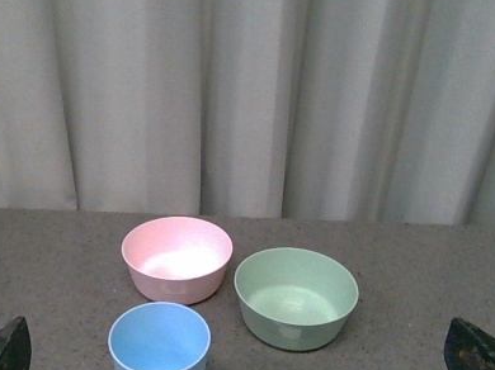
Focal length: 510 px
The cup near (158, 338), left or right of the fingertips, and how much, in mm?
32 mm to the left
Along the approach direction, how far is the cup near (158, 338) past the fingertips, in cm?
24 cm
